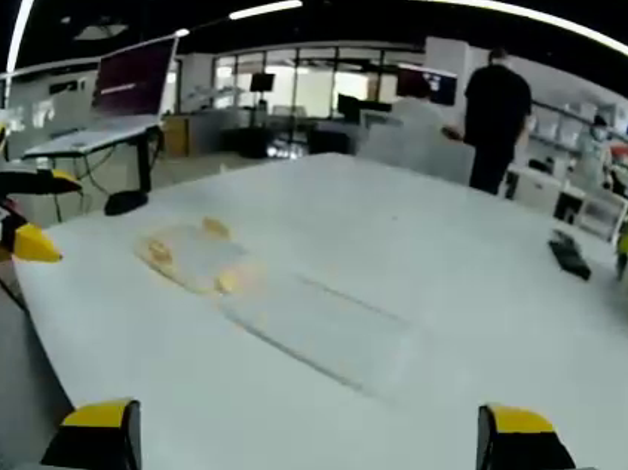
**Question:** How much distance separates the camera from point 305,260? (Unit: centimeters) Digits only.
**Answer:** 41.6

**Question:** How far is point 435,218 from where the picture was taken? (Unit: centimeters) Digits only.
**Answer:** 64.0

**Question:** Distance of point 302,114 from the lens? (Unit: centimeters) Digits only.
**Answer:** 552.7

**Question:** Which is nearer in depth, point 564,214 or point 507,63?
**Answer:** point 507,63

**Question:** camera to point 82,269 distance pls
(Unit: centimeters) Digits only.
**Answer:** 34.2

